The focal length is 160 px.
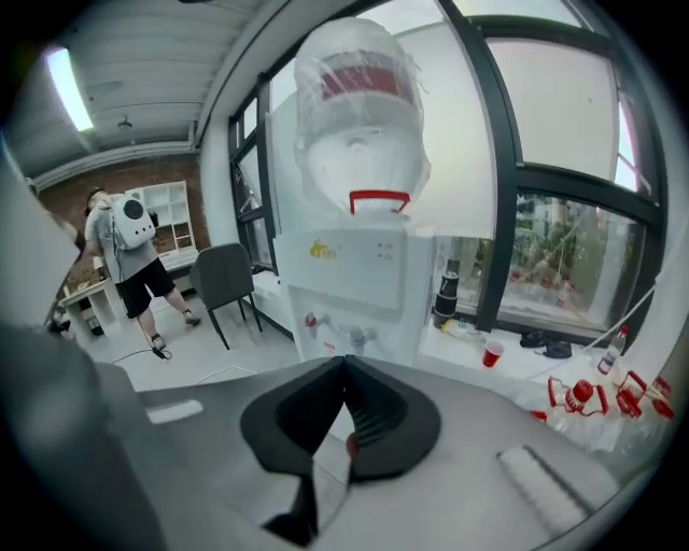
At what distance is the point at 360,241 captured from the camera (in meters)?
0.201

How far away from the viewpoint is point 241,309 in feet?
4.852

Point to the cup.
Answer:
[493,353]

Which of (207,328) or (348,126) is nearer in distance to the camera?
(348,126)

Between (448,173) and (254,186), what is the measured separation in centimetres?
189.9

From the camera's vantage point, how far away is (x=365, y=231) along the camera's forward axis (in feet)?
0.636

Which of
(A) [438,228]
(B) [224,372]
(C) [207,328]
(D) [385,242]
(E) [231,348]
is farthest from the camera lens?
(C) [207,328]

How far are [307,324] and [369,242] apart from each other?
200 millimetres

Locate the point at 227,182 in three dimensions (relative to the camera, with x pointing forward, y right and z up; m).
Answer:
(1.731, -1.576, 1.246)

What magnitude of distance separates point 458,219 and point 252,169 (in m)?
2.051

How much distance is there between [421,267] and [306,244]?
0.174 meters

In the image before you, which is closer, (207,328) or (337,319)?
(337,319)

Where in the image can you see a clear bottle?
(361, 118)

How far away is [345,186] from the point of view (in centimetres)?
25.3

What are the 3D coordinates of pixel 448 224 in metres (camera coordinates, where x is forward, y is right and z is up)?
(0.663, 0.477, 0.235)

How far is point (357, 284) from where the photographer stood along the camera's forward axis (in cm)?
22.2

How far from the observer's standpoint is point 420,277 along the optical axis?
0.584 feet

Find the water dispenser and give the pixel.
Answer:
(356, 269)

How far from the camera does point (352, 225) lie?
21.5cm

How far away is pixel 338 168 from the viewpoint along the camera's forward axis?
24.0cm
